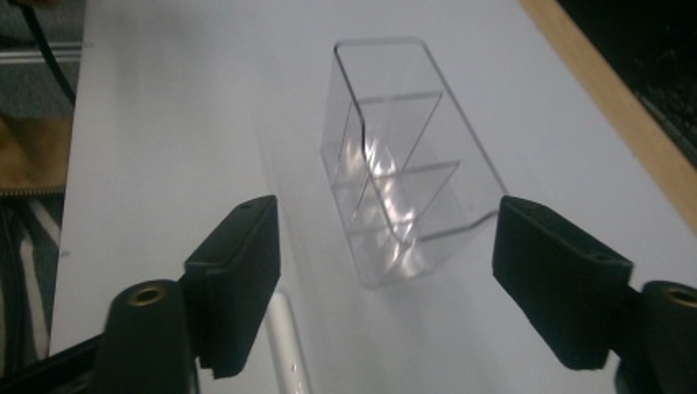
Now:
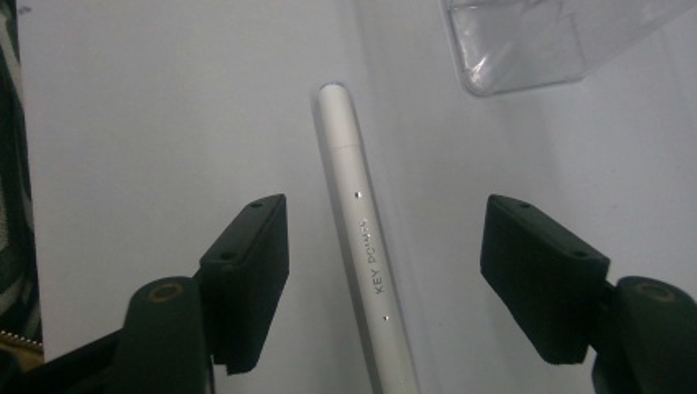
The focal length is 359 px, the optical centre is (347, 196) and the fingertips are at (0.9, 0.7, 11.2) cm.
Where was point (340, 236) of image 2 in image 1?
out of view
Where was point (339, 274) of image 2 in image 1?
out of view
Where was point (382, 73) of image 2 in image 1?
[307, 278]
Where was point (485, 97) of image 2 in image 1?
[375, 289]
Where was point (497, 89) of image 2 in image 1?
[381, 283]
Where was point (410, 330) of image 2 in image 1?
out of view
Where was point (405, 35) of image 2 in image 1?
[320, 252]
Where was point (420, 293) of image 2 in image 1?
out of view
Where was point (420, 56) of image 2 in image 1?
[330, 265]
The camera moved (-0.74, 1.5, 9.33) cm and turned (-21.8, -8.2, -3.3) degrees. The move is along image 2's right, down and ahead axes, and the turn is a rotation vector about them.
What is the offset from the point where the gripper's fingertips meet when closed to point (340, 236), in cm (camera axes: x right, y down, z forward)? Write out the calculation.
Match in image 1: out of view, so can't triangulate
Depth by eye ≈ 15.0 cm
Right of the camera = (x - centre x) × depth / focal length = (340 - 347) × 15.0 / 359 = -0.3 cm
Down from the camera = (y - centre y) × depth / focal length = (236 - 196) × 15.0 / 359 = 1.7 cm
From the fingertips = (right, down, depth) - fingertips = (-0.3, 1.7, 15.0) - (0.9, 0.7, 11.2) = (-1.2, 1.0, 3.8) cm
Is that point where the fingertips would close? no
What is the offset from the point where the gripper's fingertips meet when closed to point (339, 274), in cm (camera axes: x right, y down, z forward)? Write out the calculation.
Match in image 1: out of view, so can't triangulate
Depth by eye ≈ 14.8 cm
Right of the camera = (x - centre x) × depth / focal length = (339 - 347) × 14.8 / 359 = -0.3 cm
Down from the camera = (y - centre y) × depth / focal length = (274 - 196) × 14.8 / 359 = 3.2 cm
From the fingertips = (right, down, depth) - fingertips = (-0.3, 3.2, 14.8) - (0.9, 0.7, 11.2) = (-1.2, 2.5, 3.6) cm
Is that point where the fingertips would close? no
